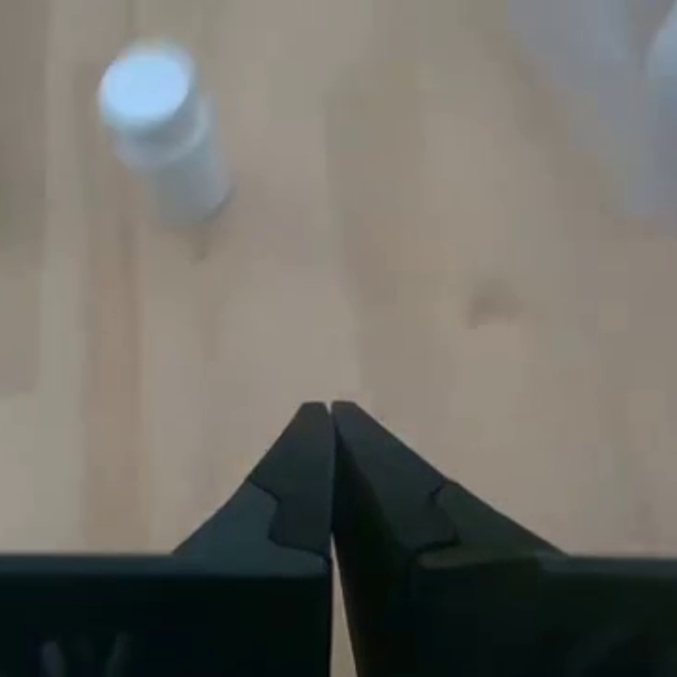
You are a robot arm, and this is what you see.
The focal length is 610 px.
**Question:** From this photo, how wide is the white bottle near (157, 111)?
**Answer:** approximately 39 millimeters

